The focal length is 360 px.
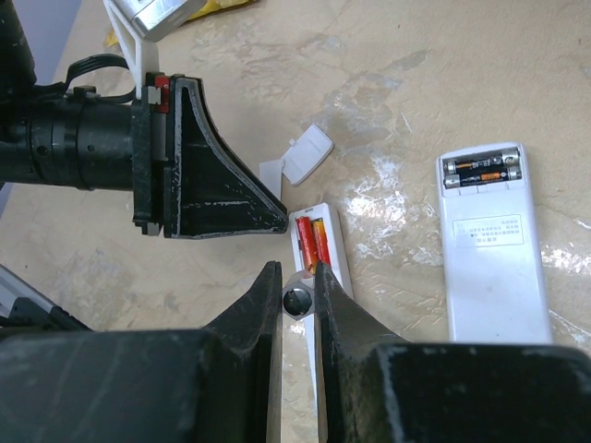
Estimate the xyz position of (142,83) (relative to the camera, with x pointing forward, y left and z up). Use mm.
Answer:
(198, 88, 79)

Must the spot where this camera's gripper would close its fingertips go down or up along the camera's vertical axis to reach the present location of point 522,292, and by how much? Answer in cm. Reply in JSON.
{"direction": "down", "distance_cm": 1.9}

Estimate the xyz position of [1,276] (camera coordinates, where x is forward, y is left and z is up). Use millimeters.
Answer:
(514, 432, -71)

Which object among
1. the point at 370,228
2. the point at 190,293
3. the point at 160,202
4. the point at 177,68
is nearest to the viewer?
the point at 160,202

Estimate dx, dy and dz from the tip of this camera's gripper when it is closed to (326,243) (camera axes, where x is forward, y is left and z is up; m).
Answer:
(0.119, -0.019, 0.006)

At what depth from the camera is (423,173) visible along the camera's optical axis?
10.41 inches

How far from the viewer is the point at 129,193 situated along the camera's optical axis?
420 millimetres

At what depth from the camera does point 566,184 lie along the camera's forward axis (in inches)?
8.73

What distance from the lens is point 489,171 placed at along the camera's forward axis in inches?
9.12

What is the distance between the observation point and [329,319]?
0.297ft

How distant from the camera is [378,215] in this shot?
0.900ft

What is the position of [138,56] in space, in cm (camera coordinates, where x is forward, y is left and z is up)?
(19.0, 8.7, 9.0)

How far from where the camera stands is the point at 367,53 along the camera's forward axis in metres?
0.306

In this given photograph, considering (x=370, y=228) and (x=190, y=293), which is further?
(x=190, y=293)

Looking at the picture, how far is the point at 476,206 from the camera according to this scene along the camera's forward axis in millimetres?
228

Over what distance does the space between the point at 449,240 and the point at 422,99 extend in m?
0.115

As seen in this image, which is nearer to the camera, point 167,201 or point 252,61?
point 167,201

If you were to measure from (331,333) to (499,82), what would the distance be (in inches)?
9.80

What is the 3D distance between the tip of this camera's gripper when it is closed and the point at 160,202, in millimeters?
123

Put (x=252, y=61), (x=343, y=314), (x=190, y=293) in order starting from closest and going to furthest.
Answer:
1. (x=343, y=314)
2. (x=190, y=293)
3. (x=252, y=61)

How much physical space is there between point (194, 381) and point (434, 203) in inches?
9.66

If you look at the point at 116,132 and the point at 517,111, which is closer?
the point at 116,132

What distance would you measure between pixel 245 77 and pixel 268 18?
66mm

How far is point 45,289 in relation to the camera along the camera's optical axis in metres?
0.461

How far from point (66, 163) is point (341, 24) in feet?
0.831

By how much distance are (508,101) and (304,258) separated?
0.179 meters

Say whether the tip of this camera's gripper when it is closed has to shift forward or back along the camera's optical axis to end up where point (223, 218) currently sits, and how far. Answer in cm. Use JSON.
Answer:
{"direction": "forward", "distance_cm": 10.0}
